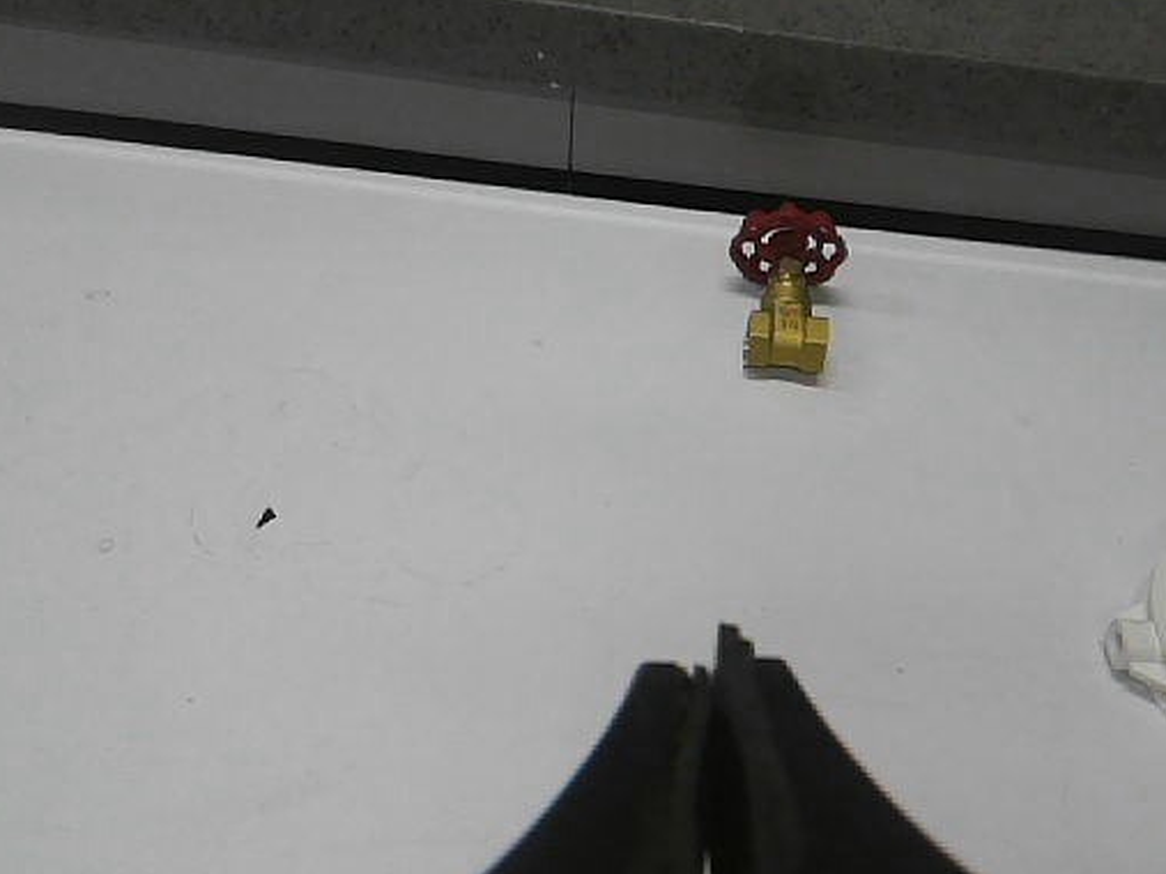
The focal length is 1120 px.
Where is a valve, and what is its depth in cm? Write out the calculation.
Location: (789, 249)
Edges: (776, 367), (793, 205)
Size in pixels = √((793 - 776)² + (367 - 205)²) = 163 px
True size ≈ 7.3 cm
Distance = focal length · true size / size in pixels = 1120 · 7.3 / 163 = 50.2 cm
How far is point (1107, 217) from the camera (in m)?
0.572
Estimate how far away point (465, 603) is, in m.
0.390
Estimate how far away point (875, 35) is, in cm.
50.9
